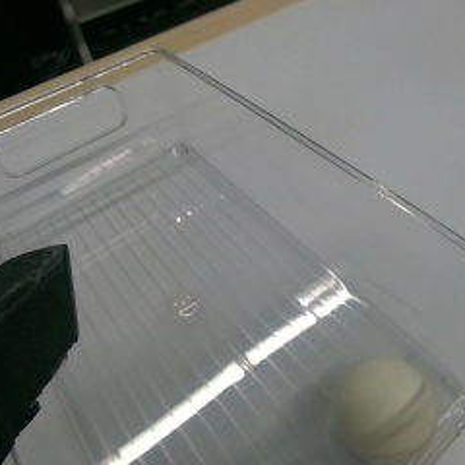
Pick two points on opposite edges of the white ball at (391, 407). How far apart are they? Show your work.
True span ~ 3.8 cm
Edge pixels: (340, 433), (430, 388)
Span in the image = sqrt((430 - 340)**2 + (433 - 388)**2) = 101 px
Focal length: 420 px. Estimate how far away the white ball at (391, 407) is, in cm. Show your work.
Depth = focal length * true span / span in the image = 420 * 3.8 / 101 = 15.8 cm
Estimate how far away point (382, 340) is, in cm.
21.0
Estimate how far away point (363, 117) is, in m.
0.326
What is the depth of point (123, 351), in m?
0.217
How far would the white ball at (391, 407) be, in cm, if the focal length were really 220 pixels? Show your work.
Depth = focal length * true span / span in the image = 220 * 3.8 / 101 = 8.3 cm
